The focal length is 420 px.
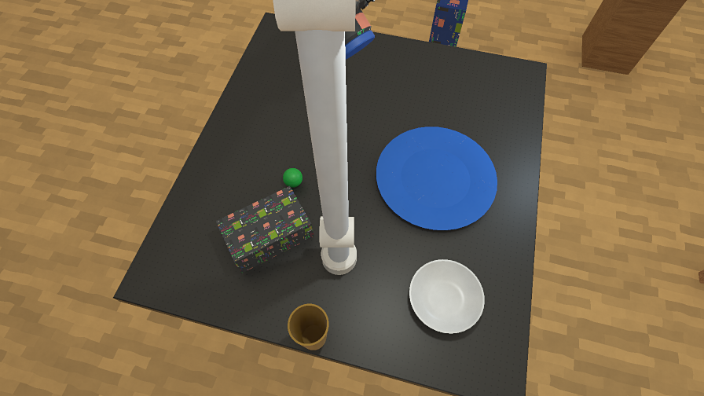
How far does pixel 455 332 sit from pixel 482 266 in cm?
15.9

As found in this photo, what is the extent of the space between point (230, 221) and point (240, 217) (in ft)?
0.070

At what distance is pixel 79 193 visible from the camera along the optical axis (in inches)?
77.06

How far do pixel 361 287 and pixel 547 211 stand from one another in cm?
138.1

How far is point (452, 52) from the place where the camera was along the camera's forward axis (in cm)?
114.2

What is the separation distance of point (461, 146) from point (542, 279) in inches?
41.41

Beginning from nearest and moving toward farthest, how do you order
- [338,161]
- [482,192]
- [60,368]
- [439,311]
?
[338,161] → [439,311] → [482,192] → [60,368]

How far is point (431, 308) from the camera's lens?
0.814 m

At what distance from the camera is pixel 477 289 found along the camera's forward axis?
31.98 inches

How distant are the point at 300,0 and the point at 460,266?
0.646 metres

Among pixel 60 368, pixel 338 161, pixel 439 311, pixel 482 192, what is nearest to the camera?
pixel 338 161

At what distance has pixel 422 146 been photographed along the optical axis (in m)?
0.989

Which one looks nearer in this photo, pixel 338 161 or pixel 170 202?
pixel 338 161

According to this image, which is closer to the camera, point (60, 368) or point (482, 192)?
point (482, 192)

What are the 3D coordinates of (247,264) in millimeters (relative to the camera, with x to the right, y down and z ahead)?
(-205, 130, 830)

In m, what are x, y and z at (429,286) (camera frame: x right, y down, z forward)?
(0.152, 0.174, 0.834)

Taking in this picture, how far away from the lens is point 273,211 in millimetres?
844

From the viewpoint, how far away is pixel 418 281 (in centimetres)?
82.5

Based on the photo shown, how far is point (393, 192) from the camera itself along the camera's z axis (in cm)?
92.5

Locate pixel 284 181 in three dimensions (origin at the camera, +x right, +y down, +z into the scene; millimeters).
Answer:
(-148, -37, 923)

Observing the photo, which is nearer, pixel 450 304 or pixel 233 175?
pixel 450 304

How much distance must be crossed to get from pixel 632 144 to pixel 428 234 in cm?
174.1

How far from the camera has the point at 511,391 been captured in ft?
2.457
